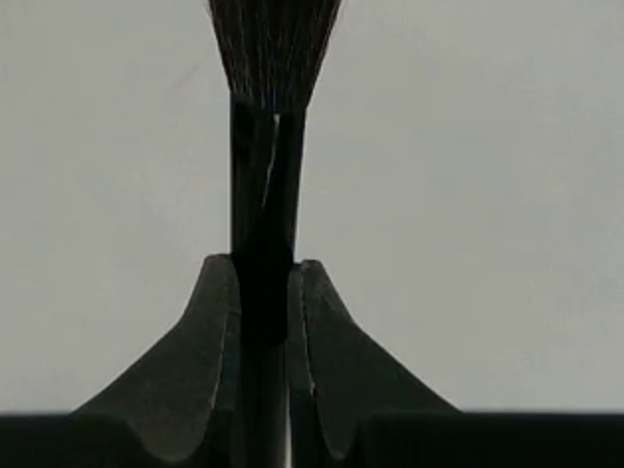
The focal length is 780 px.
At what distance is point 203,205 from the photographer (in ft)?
1.52

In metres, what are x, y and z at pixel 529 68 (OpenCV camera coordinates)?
(0.131, -0.100, 0.469)

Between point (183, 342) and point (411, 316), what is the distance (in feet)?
1.03

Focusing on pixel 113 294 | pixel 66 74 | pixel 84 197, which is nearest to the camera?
pixel 113 294

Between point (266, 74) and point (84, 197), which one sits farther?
point (84, 197)

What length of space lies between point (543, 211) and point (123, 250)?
23.9cm

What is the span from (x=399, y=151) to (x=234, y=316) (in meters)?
0.35

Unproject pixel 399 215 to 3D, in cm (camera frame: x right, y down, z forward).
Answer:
(4.8, -1.1, 44.0)

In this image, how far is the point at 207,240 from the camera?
45.2 centimetres

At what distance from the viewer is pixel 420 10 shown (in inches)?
19.90

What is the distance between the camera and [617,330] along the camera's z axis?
389mm

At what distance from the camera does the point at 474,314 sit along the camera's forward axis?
40.5 centimetres

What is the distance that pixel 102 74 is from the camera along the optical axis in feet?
1.74

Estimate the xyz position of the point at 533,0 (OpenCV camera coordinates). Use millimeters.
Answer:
(142, -149, 492)

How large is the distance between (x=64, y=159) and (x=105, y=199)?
47 mm

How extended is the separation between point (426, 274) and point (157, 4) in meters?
0.29

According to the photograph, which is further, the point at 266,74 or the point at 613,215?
the point at 613,215

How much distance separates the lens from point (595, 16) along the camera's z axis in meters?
0.48

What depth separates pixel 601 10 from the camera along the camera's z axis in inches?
18.84

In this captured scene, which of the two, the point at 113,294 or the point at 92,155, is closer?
the point at 113,294

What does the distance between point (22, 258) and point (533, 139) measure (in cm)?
31.0

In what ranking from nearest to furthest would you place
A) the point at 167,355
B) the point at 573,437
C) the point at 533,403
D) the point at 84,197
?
1. the point at 573,437
2. the point at 167,355
3. the point at 533,403
4. the point at 84,197

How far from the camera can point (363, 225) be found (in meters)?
0.44
